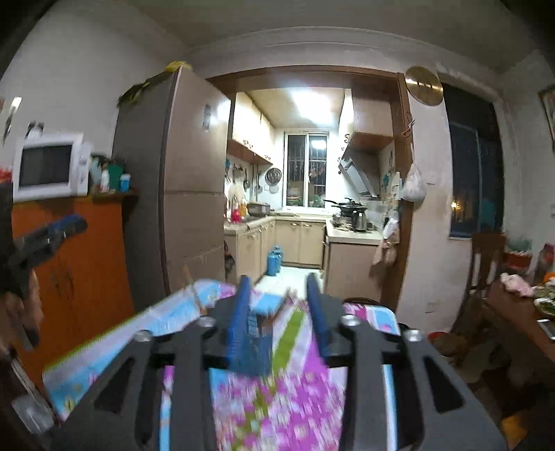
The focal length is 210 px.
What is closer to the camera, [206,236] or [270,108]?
[206,236]

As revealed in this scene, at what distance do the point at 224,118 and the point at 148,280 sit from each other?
3.750 feet

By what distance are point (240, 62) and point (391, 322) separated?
6.533 feet

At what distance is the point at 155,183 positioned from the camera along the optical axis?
0.910 m

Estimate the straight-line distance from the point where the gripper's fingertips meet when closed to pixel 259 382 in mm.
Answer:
368

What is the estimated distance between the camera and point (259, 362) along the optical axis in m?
0.358

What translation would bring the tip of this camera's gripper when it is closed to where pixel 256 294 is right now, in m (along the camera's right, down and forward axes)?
(-0.083, 0.209, 0.649)

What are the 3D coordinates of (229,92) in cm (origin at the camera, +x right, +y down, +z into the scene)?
(-46.0, -129.6, 167.0)

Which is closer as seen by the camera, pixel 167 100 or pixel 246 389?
pixel 246 389

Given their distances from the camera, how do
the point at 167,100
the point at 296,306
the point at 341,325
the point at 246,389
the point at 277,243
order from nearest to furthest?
the point at 341,325
the point at 246,389
the point at 296,306
the point at 167,100
the point at 277,243

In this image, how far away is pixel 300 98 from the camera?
7.452ft

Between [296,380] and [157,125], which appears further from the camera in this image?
[157,125]

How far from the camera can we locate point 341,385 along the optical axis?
34.4 cm

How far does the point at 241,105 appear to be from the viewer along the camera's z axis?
2.076 meters

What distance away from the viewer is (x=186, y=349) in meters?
0.060

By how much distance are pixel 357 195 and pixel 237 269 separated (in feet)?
7.450

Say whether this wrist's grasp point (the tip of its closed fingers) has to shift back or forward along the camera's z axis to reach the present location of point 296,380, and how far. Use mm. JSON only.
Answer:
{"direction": "forward", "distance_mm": 241}

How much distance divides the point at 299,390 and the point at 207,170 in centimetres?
120.3

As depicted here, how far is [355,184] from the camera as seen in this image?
8.717 feet

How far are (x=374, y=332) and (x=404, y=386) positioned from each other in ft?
0.085

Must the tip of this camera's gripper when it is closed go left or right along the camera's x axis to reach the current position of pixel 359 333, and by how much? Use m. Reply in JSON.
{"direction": "right", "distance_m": 0.029}

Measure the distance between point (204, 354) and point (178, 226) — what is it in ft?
3.529

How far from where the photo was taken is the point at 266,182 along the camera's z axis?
11.969 feet

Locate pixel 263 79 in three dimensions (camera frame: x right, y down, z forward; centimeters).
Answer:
(-12.2, -124.6, 144.5)

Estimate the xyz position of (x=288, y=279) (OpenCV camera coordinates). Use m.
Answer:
(0.136, 0.680, 2.872)

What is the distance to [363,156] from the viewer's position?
2146 millimetres

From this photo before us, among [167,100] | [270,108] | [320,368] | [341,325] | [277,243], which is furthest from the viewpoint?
[277,243]
